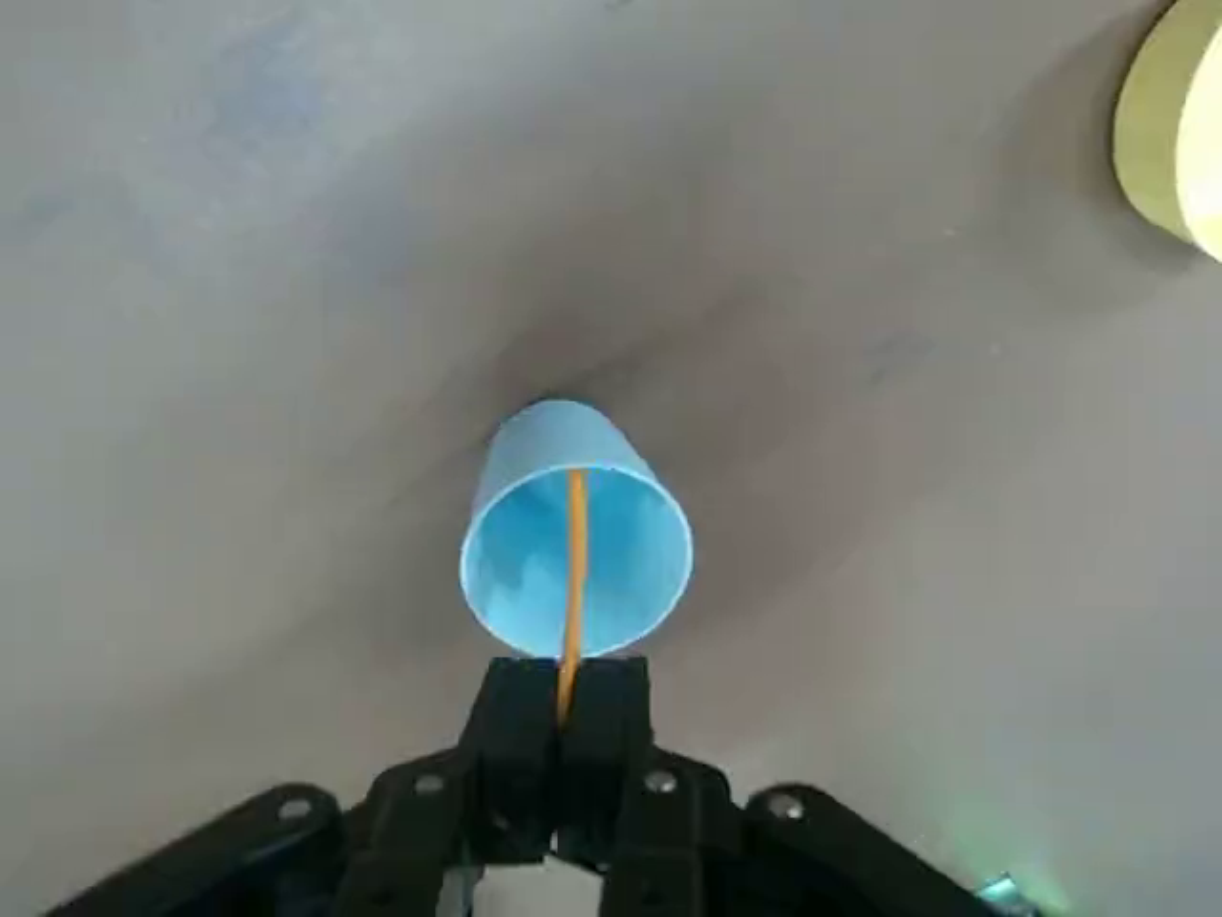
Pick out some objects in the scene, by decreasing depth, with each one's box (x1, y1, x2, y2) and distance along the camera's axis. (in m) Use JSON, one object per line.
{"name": "light blue cup", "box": [460, 399, 693, 657], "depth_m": 0.283}
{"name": "yellow cup", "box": [1113, 0, 1222, 260], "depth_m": 0.257}

